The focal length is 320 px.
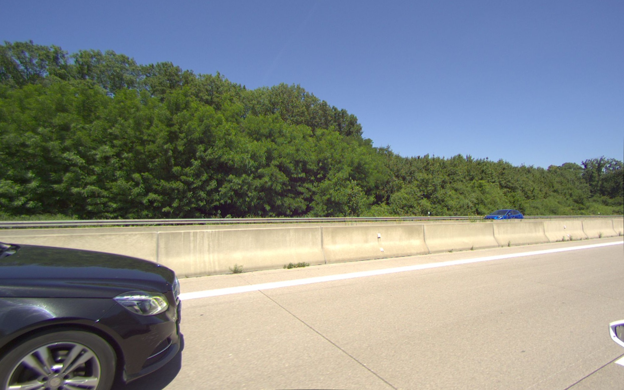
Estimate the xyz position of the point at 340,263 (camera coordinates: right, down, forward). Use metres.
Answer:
(0.59, 1.42, 7.15)

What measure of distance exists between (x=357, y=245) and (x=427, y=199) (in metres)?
38.2

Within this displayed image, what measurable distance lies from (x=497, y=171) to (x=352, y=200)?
40.2m

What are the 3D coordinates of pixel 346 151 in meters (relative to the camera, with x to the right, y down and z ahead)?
(4.50, -6.06, 44.40)

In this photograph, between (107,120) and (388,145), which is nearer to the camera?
(107,120)

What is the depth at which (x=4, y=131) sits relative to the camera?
70.4ft

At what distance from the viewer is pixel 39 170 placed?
2262 centimetres

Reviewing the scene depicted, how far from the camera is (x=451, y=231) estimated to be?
1008 cm

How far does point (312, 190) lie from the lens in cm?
4119

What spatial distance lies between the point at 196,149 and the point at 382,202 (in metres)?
25.9

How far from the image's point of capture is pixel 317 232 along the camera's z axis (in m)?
7.57

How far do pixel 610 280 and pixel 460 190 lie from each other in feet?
154

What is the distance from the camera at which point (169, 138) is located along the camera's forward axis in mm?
25692

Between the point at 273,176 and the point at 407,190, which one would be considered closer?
the point at 273,176

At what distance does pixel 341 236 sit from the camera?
7915 mm

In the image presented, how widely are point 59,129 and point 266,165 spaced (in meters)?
16.2

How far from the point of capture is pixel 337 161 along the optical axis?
1578 inches

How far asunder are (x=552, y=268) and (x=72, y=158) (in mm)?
28704

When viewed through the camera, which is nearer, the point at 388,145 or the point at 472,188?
the point at 472,188

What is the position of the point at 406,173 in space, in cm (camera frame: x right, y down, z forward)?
(1497, -373, 5184)

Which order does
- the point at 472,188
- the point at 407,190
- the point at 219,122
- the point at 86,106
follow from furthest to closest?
the point at 472,188 > the point at 407,190 > the point at 219,122 > the point at 86,106

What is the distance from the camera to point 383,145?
71.5 meters

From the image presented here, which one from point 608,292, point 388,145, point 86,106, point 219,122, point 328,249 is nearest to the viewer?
point 608,292
